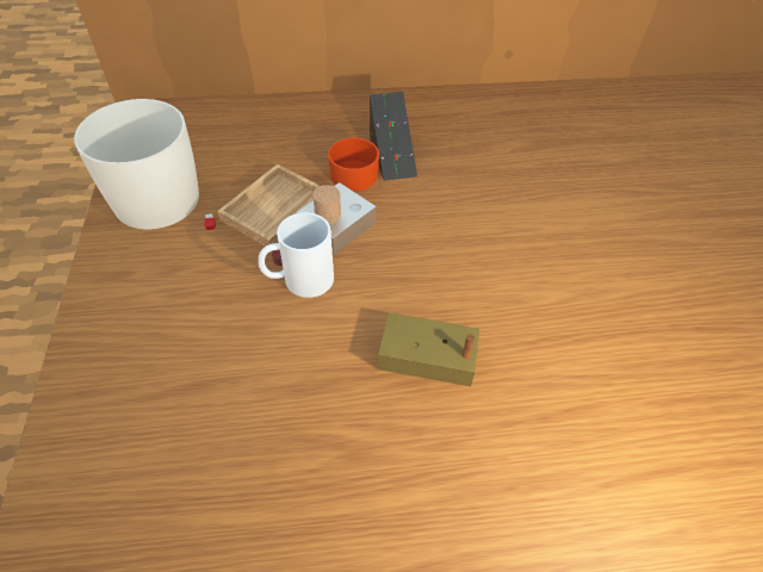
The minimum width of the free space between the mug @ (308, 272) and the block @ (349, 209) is 0.025 m.
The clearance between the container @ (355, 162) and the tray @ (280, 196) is 0.036 m.
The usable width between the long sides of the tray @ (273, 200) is 0.106 m.
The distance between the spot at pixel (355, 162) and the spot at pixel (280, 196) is 0.172 m.
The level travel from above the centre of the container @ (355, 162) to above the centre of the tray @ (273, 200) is 0.173 m.
